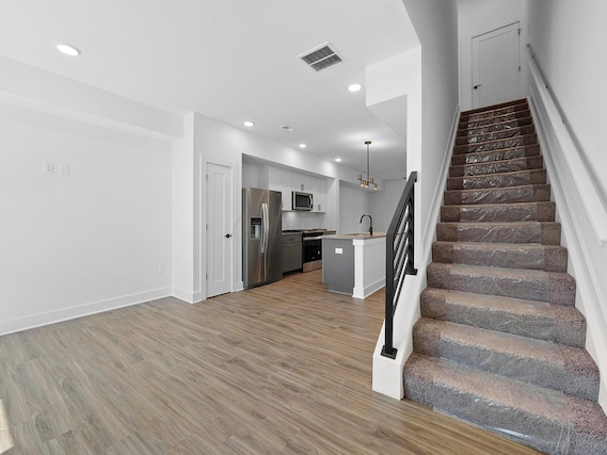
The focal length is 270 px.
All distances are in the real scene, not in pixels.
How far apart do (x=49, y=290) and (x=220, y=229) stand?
2164 millimetres

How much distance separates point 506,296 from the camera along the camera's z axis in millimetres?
2036

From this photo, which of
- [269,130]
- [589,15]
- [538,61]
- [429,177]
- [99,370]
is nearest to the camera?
[589,15]

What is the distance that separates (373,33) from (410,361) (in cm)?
264

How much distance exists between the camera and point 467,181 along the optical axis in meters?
3.16

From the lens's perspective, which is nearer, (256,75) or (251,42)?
(251,42)

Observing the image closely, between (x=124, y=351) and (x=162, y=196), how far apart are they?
2.48 meters

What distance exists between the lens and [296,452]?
136 cm

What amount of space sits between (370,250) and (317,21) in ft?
10.1

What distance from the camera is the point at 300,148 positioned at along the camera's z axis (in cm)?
598

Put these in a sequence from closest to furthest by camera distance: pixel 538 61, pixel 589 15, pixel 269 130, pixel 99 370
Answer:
pixel 589 15, pixel 99 370, pixel 538 61, pixel 269 130

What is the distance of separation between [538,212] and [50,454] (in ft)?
12.5

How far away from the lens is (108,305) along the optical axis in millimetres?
3589

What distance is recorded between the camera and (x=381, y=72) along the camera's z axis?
108 inches

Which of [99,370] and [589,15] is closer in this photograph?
[589,15]

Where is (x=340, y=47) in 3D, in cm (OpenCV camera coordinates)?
(35, -169, 251)

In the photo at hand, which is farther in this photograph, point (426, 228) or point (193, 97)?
point (193, 97)

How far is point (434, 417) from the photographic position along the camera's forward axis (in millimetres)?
1572

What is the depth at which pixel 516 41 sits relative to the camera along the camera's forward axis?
17.0 feet

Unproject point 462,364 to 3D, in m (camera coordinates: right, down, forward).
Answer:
(1.03, 0.90, 1.76)

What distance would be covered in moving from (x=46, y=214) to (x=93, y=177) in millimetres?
683

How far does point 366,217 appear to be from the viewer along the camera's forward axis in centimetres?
967

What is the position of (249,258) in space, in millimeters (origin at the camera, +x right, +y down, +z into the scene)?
(-965, 546, 4729)
